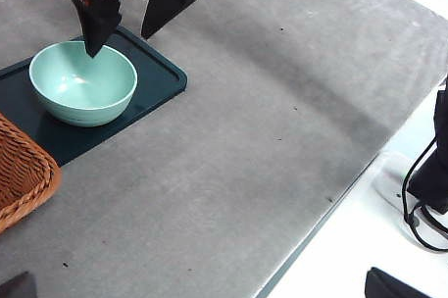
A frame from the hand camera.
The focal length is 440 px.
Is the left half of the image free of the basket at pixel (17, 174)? No
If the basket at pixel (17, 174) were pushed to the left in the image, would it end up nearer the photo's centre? No
